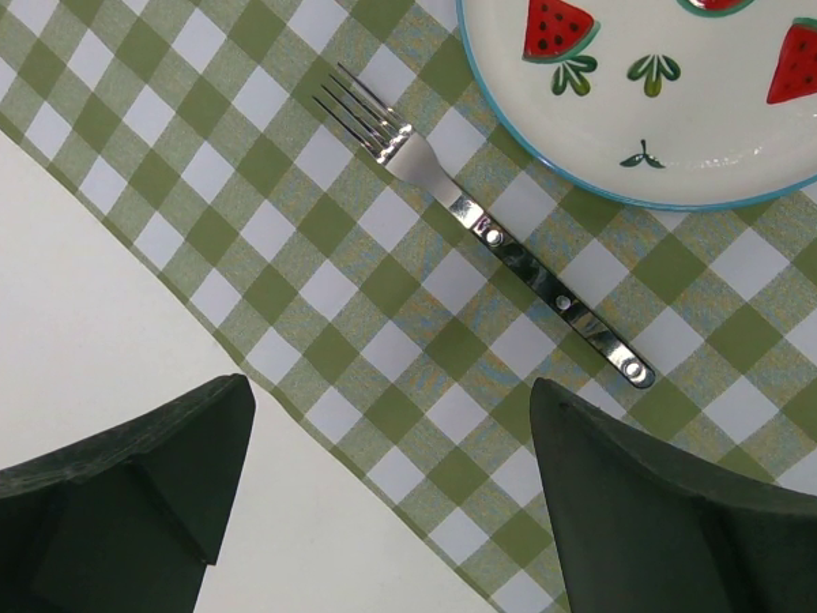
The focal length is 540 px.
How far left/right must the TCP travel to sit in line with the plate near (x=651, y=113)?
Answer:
11.4 centimeters right
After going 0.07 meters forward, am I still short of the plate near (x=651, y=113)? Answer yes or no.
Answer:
Yes
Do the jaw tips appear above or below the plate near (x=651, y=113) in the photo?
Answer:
Below
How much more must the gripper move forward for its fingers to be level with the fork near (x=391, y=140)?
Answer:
Around 16.1 centimeters
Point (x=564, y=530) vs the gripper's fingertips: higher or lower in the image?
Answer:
Lower
